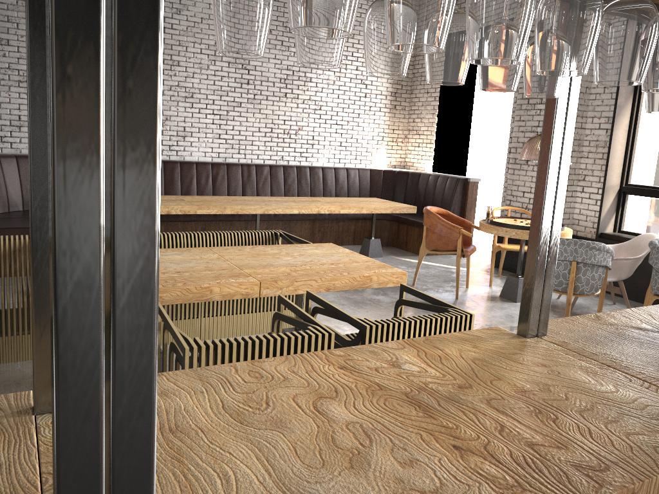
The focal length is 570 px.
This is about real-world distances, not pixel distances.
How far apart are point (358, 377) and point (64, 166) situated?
0.94 metres

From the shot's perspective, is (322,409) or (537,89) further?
(537,89)

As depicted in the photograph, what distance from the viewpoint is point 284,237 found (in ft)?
16.3

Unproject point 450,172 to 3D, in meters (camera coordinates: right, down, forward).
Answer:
(2.05, -1.07, 9.63)

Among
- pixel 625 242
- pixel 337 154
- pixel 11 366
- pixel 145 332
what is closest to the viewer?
pixel 145 332

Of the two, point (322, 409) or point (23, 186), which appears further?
point (23, 186)

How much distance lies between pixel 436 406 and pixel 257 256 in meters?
2.76

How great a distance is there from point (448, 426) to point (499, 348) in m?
0.49

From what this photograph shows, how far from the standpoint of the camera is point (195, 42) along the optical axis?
8.00 metres

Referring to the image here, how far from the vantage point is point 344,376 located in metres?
1.25

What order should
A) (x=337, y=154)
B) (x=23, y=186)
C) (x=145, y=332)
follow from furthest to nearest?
(x=337, y=154)
(x=23, y=186)
(x=145, y=332)

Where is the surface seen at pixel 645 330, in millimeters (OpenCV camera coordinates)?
(962, 291, 1736)

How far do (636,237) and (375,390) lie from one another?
5714 mm

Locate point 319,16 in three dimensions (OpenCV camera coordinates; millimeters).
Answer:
(-12, -257, 670)

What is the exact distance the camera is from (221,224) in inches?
300

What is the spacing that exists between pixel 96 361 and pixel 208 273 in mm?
2824

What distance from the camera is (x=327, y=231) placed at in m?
8.42

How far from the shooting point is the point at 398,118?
984 centimetres

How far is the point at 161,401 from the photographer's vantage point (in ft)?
3.54

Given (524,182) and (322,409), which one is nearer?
(322,409)

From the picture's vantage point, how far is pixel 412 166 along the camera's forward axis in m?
9.90

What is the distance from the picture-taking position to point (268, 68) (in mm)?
8578

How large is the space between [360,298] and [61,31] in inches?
213
